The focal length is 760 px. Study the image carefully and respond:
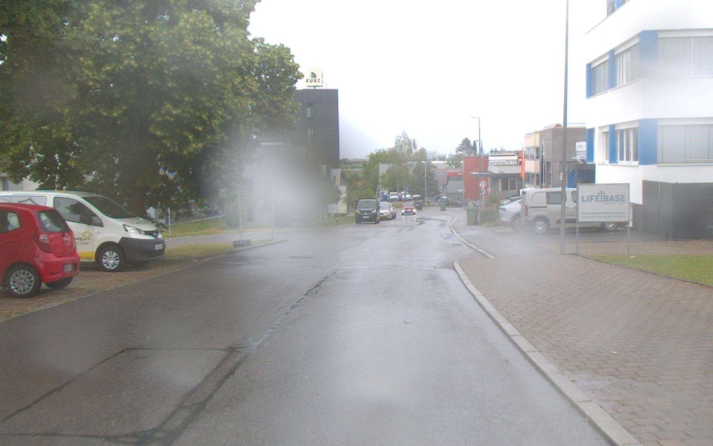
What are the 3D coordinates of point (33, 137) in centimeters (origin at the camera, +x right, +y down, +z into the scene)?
(-788, -199, 1871)

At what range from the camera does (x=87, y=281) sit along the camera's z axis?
15790 millimetres

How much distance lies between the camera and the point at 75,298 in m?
12.4

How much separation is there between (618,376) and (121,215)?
47.0 feet

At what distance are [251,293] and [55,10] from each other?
5.30 meters

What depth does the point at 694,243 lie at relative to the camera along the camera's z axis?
79.4 feet

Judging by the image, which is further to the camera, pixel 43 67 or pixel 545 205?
pixel 545 205

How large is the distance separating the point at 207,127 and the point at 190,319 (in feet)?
27.3

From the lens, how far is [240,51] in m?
17.4

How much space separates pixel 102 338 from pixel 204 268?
30.9 ft

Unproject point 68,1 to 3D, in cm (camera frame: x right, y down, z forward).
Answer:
(-408, -299, 1084)

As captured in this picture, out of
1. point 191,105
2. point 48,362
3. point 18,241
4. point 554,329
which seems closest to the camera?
point 48,362

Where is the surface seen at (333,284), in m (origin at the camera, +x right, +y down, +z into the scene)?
(-0.44, 1.14, 14.66)

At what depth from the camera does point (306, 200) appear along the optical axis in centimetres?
4777

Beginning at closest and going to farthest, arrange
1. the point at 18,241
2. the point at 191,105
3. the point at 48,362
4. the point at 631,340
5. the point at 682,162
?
the point at 48,362 < the point at 631,340 < the point at 18,241 < the point at 191,105 < the point at 682,162

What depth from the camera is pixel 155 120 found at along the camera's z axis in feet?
56.6

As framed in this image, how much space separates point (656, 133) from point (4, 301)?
79.4ft

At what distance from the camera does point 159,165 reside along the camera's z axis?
23059 millimetres

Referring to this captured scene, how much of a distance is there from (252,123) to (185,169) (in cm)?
227

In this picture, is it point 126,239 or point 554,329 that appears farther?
point 126,239

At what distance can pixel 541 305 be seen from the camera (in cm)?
1111

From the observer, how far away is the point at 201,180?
68.4 ft

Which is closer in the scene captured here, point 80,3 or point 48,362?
point 48,362
